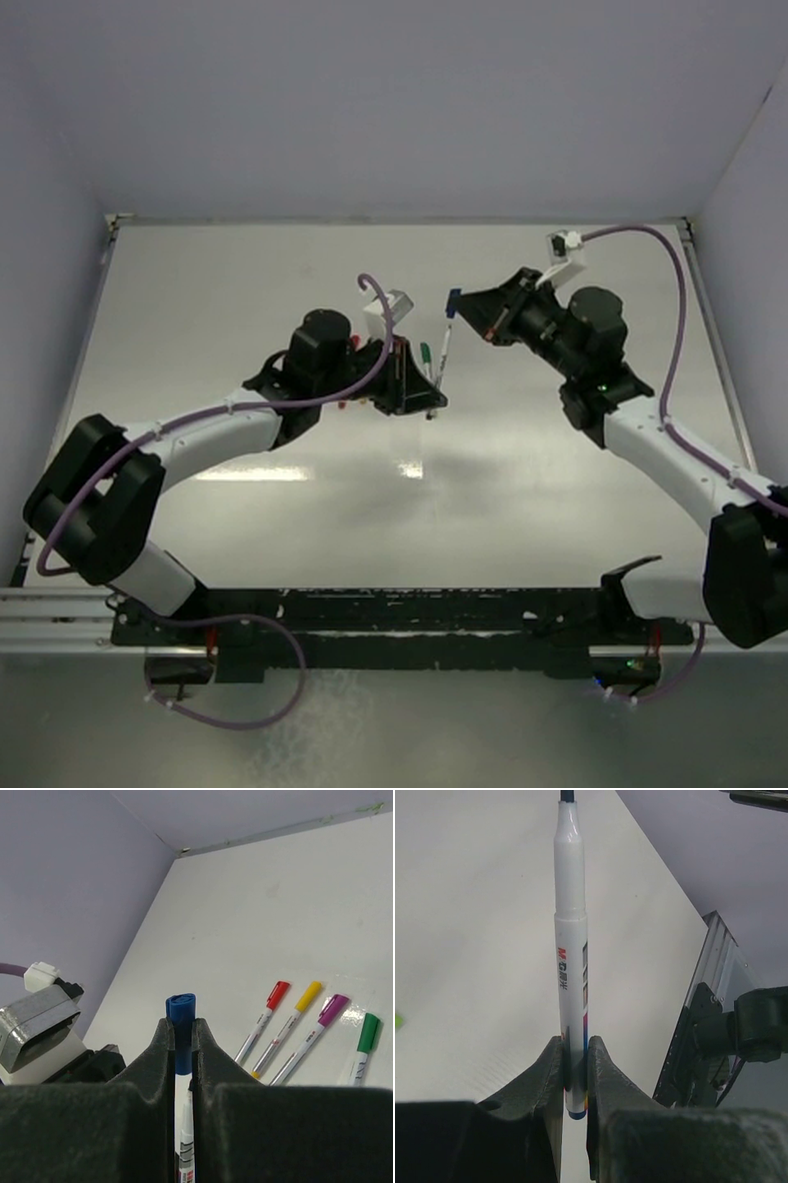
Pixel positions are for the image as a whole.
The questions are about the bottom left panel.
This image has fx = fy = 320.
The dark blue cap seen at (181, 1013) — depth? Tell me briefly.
Somewhere near 13.7 centimetres.
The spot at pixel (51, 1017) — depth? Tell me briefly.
Somewhere near 17.7 centimetres.
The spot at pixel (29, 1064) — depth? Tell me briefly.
Somewhere near 19.2 centimetres.
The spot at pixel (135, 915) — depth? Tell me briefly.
Somewhere near 83.5 centimetres.
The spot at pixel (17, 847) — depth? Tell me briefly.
Somewhere near 64.3 centimetres.
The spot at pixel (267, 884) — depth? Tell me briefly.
Somewhere near 54.7 centimetres.
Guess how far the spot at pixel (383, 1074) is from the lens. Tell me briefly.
That's 31.1 centimetres.
